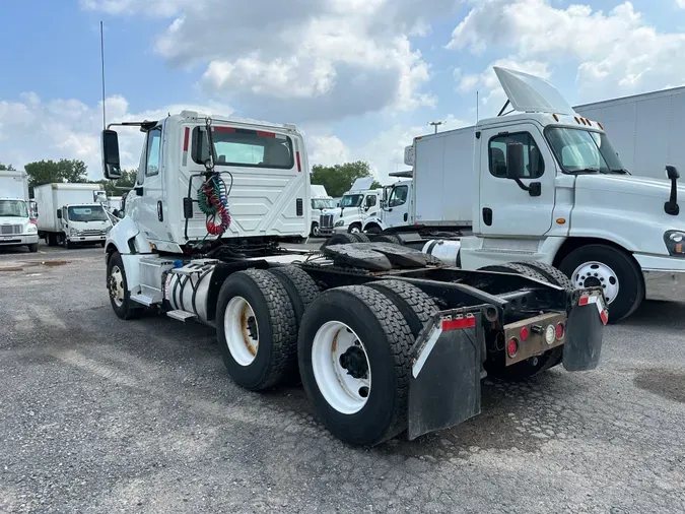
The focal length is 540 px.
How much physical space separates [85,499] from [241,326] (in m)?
2.11

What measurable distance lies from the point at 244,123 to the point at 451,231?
561 centimetres

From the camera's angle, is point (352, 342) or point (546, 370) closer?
point (352, 342)

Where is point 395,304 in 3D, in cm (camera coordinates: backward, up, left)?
(-340, -30, -33)

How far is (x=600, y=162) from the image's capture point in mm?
7328

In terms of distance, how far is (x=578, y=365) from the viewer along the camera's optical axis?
396cm

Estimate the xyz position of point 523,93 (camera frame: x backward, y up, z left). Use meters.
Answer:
(-8.00, 2.40, -2.67)

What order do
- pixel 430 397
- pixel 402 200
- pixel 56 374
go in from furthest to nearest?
pixel 402 200 → pixel 56 374 → pixel 430 397

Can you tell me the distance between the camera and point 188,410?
13.6 feet

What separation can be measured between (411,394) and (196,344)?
12.2 feet

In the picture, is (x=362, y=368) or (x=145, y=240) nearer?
(x=362, y=368)

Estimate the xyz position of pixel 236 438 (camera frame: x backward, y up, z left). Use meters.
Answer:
(-3.65, -1.22, 0.71)

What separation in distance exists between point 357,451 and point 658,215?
5.05 meters

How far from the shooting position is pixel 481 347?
3242 millimetres

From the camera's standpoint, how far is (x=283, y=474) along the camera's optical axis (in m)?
3.15

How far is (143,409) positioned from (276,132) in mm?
4109

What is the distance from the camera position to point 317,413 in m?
3.74

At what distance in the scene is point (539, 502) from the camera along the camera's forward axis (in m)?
2.82

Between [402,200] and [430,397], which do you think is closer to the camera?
[430,397]

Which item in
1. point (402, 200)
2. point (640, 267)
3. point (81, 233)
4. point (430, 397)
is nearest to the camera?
point (430, 397)

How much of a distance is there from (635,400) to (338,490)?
2.68m

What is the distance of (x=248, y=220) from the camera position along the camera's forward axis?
6.87 metres

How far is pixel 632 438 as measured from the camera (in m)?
3.60
